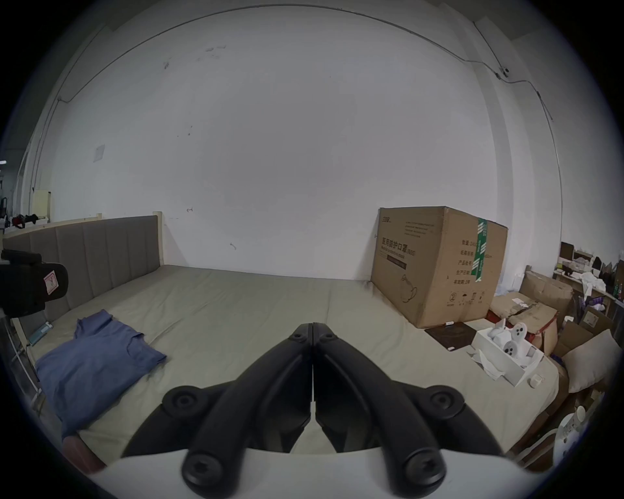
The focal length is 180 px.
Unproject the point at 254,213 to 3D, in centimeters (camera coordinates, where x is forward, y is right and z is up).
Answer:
(108.1, -34.8, 22.2)

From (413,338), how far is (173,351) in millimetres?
786

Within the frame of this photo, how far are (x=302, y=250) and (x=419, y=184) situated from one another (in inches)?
37.14

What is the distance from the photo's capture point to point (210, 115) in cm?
91.4

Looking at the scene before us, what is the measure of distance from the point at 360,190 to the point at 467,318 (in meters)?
0.952

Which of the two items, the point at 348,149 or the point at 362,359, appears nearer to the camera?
the point at 362,359

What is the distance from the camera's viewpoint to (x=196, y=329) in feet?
1.628

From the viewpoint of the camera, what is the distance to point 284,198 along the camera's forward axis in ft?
3.544

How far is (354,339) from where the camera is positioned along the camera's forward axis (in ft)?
1.836

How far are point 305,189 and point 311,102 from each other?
0.613 metres

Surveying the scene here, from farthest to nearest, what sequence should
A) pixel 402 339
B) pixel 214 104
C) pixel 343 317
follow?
1. pixel 214 104
2. pixel 343 317
3. pixel 402 339

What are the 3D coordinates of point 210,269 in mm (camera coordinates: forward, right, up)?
(1089, -666, -126)

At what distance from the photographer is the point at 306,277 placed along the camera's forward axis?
1153 mm

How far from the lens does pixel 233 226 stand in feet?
3.559

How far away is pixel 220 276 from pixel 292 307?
0.527 metres

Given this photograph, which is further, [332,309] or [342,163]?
[342,163]

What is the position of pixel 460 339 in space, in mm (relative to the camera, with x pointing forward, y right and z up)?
(511, 581, -351)

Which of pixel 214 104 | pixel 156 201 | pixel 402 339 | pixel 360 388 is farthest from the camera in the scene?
pixel 156 201

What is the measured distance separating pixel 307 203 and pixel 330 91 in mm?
818

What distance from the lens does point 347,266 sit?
1.191m

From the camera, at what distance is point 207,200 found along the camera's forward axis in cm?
103.6

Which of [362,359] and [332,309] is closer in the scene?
[362,359]

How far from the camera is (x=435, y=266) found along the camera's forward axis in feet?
1.930
